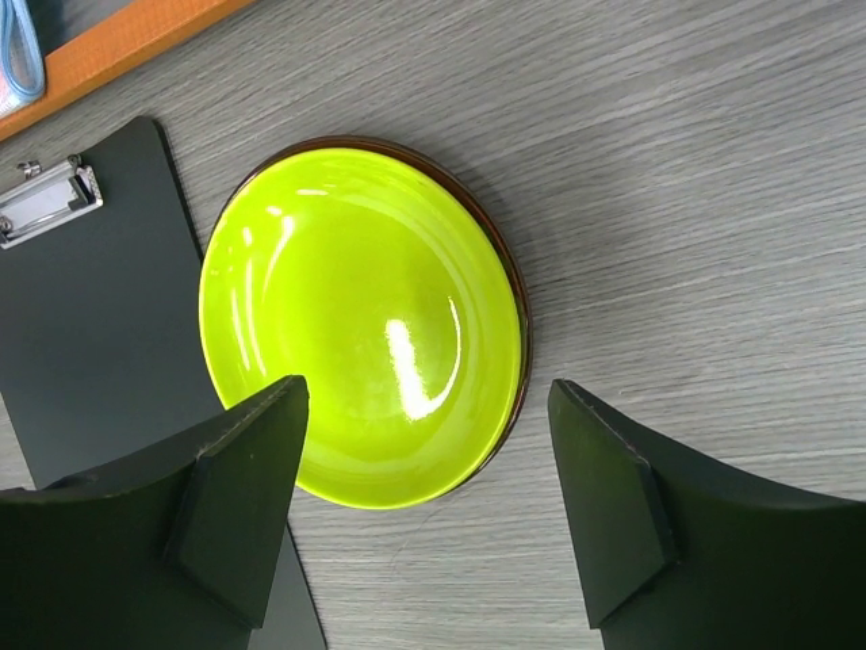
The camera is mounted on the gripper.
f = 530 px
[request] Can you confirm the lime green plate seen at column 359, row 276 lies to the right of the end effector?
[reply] No.
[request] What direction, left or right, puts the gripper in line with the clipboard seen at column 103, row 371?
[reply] To reach the clipboard seen at column 103, row 371, the hand has to go left.
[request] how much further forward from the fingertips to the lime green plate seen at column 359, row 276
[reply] In the gripper's forward direction, the gap from the tips to the lime green plate seen at column 359, row 276 measures 75 mm.
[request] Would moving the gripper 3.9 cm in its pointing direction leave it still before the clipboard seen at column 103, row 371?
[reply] Yes.
